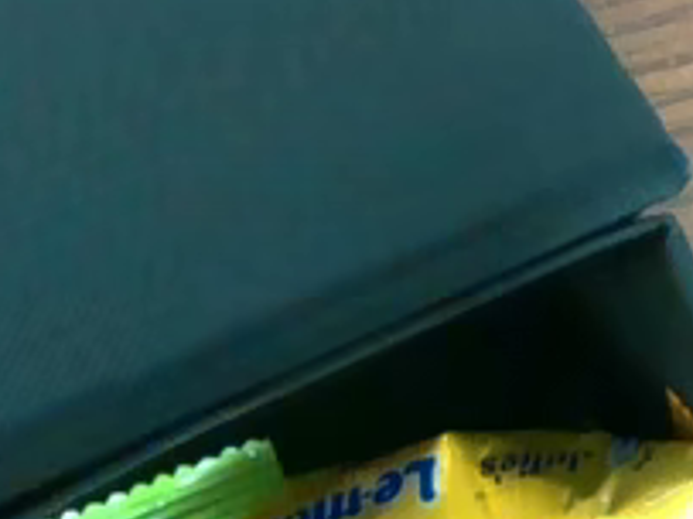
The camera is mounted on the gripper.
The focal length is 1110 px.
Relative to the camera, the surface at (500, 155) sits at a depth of 11.0cm.
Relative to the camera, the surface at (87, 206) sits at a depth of 11.4cm.
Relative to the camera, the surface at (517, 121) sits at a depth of 11.2cm.
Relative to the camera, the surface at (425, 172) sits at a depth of 11.1cm.
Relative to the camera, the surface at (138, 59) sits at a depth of 12.1cm.
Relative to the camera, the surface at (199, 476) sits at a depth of 15.8cm.
